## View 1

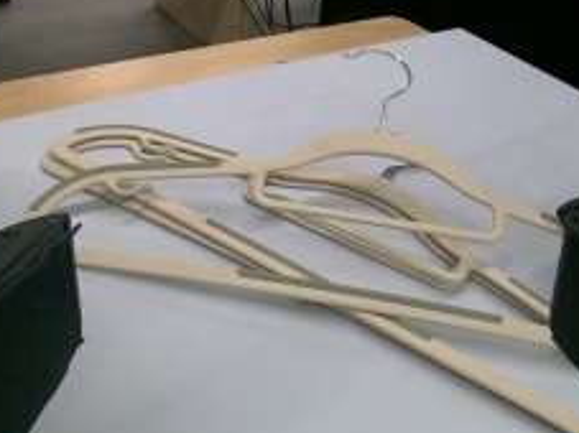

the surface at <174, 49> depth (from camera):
188.3 centimetres
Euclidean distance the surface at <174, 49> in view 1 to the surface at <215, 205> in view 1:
164.9 centimetres
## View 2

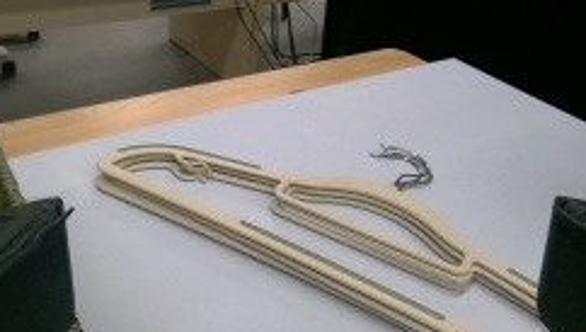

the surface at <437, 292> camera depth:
37.2 centimetres
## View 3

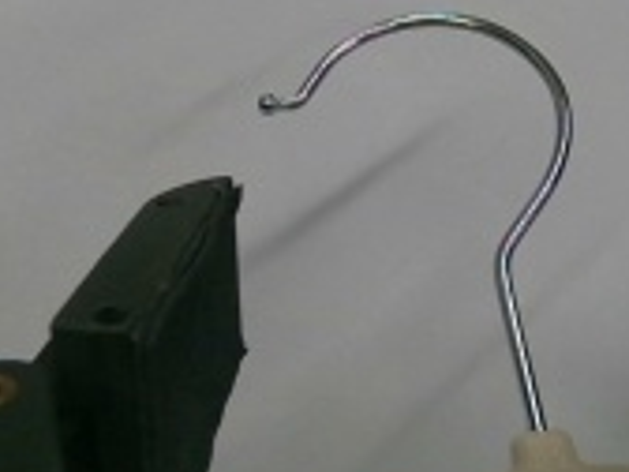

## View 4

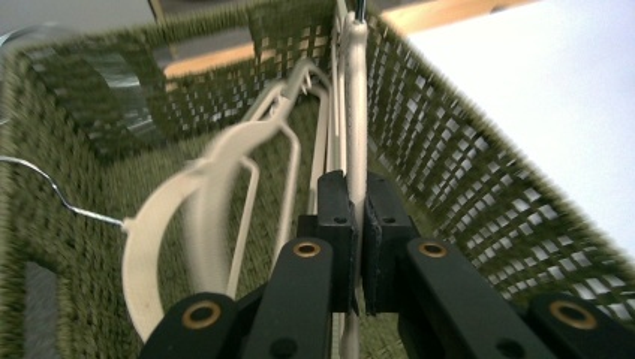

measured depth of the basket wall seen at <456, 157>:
22.5 centimetres
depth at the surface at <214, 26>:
26.0 centimetres
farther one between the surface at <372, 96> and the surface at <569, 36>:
the surface at <569, 36>
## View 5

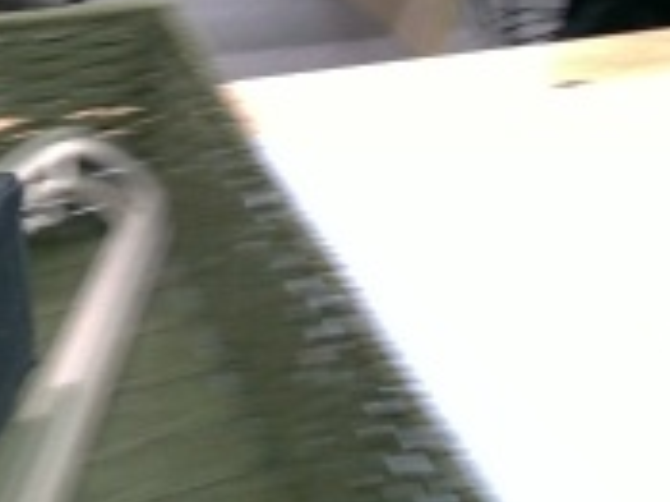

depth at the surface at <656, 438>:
37.1 centimetres
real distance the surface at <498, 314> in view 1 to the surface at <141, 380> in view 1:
20.5 centimetres
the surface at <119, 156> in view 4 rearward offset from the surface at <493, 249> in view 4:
8.8 centimetres
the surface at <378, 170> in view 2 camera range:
49.2 centimetres
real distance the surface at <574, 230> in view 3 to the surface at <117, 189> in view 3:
10.2 centimetres
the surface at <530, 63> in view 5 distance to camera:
68.2 centimetres
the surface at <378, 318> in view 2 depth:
34.4 centimetres
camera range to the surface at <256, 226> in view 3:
17.7 centimetres
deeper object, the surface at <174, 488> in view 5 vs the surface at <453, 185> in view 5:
the surface at <453, 185> in view 5
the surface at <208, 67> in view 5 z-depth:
32.0 centimetres
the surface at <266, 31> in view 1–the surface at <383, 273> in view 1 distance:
165.7 centimetres
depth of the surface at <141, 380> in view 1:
26.7 centimetres
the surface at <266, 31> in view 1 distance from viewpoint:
186.4 centimetres
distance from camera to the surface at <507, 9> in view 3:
21.0 centimetres
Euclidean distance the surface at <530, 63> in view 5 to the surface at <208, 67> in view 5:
42.6 centimetres
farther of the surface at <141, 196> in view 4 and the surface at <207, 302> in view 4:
the surface at <141, 196> in view 4
